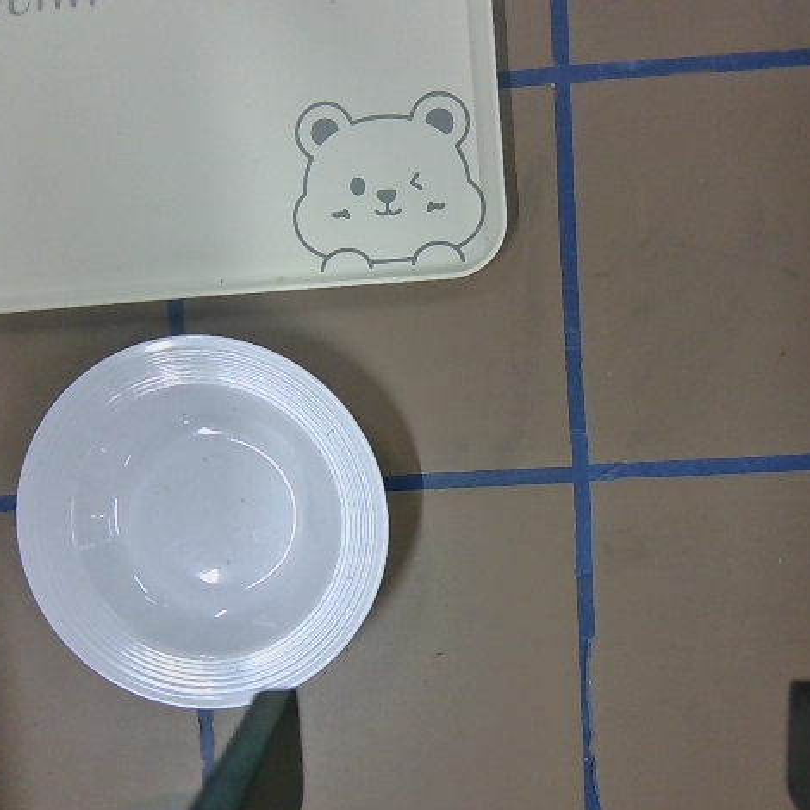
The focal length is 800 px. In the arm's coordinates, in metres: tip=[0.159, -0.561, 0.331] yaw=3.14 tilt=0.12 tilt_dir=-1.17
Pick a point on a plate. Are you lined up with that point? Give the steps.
Plate: at (202, 507)
Spot straight below the gripper: (527, 506)
Gap right in the picture ≈ -0.203 m
Gap up in the picture ≈ 0.005 m
Picture right, in the arm's axes = (cos(yaw), sin(yaw)) = (cos(3.14), sin(3.14)) = (-1.000, 0.002)
Picture up, in the arm's axes = (-sin(yaw), cos(yaw)) = (-0.002, -1.000)
Move = gap right × picture right + gap up × picture up = -0.203 × (-1.000, 0.002) + 0.005 × (-0.002, -1.000) = (0.203, -0.005) m
Target = tip + move = (0.159, -0.561) + (0.203, -0.005) = (0.362, -0.566) m
Length of the move = √(0.203² + (-0.005)²) = 0.203 m
Lined up (within 0.02 m)? 0.203 ≥ 0.02, so no
